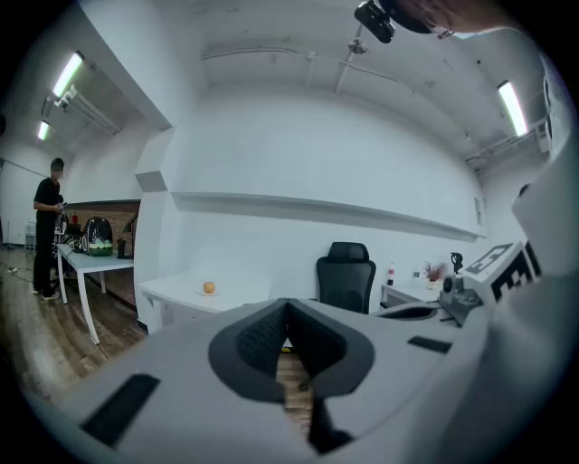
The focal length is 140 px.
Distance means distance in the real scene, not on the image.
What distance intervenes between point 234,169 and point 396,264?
73.43 inches

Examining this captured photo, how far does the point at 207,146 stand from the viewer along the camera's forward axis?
3.529ft

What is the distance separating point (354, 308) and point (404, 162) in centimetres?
163.6

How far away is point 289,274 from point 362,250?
673 millimetres

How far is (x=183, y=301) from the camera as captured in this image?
56.8cm

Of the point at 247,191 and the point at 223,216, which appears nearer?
the point at 247,191

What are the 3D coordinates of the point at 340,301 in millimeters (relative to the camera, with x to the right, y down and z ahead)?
(435, 590, 1046)

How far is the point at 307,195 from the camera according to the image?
1080 millimetres

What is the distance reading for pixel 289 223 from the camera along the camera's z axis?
1214mm

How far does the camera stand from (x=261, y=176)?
3.525 ft

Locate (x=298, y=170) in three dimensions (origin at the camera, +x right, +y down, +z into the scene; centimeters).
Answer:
(8.2, -51.7, 109.4)

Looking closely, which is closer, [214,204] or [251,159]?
[251,159]

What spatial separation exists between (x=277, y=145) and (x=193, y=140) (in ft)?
2.950

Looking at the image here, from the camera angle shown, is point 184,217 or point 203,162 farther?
point 184,217

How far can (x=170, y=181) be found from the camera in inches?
39.49

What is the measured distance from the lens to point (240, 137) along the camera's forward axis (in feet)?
3.597

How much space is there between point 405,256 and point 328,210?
41.37 inches

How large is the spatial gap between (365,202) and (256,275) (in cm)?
115.9

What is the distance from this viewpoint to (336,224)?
1.234 meters

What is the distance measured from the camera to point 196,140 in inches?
42.38

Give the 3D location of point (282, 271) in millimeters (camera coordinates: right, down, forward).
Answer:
(-58, 351, 1179)
